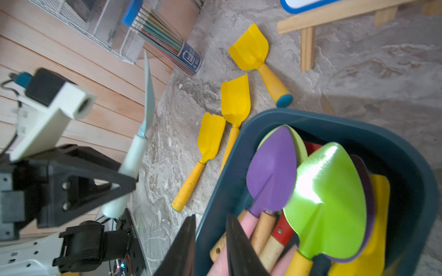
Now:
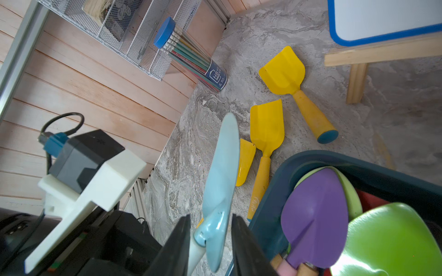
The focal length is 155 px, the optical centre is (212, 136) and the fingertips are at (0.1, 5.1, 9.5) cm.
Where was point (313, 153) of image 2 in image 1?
[269, 113]
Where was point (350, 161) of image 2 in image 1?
[299, 115]
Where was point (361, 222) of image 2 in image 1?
[305, 164]
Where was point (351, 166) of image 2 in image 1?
[301, 122]
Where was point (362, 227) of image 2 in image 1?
[306, 167]
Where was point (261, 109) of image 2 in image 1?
[230, 84]
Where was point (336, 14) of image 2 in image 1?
out of view
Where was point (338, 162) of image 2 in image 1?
[290, 119]
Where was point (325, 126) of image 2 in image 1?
[281, 92]
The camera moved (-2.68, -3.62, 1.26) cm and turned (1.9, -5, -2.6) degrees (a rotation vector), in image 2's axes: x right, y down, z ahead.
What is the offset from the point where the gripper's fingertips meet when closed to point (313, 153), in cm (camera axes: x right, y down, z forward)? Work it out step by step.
In image 1: (269, 113)
Lens distortion: small, but non-square pixels can throw off triangulation
Estimated depth ≈ 17.9 cm
Right of the camera ≈ 11.8 cm
Down from the camera ≈ 1.9 cm
Offset = (right, down, depth) - fingertips = (11.8, 1.9, 17.9) - (0.1, 5.1, 9.5) = (11.7, -3.2, 8.4) cm
If I closed now, would that point be between the fingertips? no
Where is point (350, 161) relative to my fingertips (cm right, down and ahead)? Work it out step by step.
In image 1: (299, 115)
Lens distortion: small
With the camera's turn undone = (299, 115) rotated by (-1.9, 5, 2.6) degrees = (318, 124)
Disparity in y = 124 - 161 = -37 px
Pixels from centre = 124 - 136 = -12 px
Depth = (focal length × move down - pixels from centre × move ahead) / disparity = (155 × (-3.62) - (-12) × 1.26) / (-37) = (-561.1 - (-15.12)) / (-37) = -545.98 / (-37) = 14.8 cm
Right of the camera ≈ 13.3 cm
Down from the camera ≈ 2.3 cm
Offset = (right, down, depth) - fingertips = (13.3, 2.3, 14.8) - (0.1, 5.1, 9.5) = (13.2, -2.8, 5.3) cm
If I closed now, would that point be between the fingertips? no
